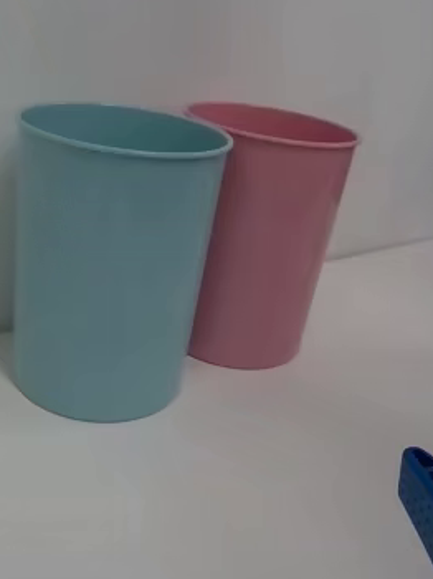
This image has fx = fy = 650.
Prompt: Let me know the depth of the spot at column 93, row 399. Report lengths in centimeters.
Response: 49.1 cm

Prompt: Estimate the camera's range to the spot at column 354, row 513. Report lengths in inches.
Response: 17.9 in

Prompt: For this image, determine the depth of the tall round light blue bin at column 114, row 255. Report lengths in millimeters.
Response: 444 mm

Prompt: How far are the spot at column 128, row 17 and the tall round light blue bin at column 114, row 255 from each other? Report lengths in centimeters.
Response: 24.6 cm

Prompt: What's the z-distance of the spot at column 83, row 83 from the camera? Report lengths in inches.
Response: 22.0 in

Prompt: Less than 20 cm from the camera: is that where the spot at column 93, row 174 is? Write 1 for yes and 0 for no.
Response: 0

